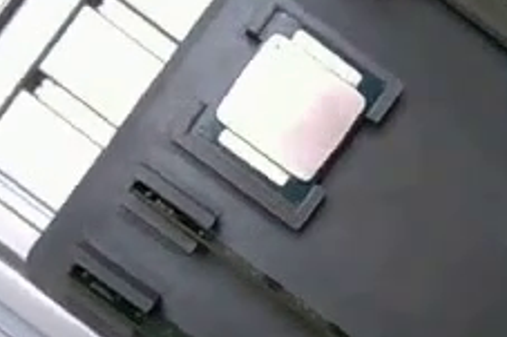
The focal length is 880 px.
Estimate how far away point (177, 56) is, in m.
0.32
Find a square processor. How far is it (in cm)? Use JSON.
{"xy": [293, 106], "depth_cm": 30.8}
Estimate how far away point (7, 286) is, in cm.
33.5
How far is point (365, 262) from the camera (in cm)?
32.4
